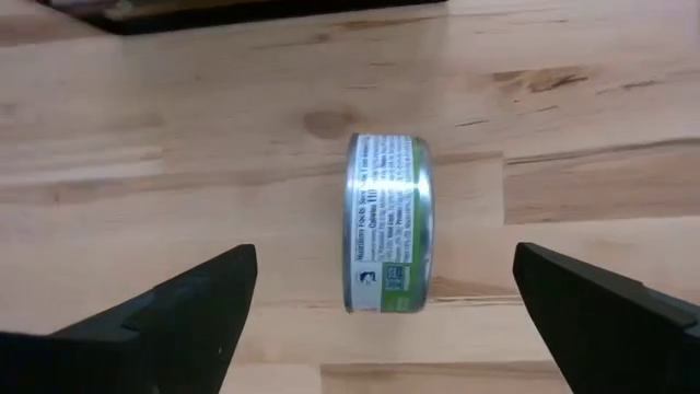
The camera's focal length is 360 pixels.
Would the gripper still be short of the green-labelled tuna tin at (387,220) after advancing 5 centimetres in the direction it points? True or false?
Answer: False.
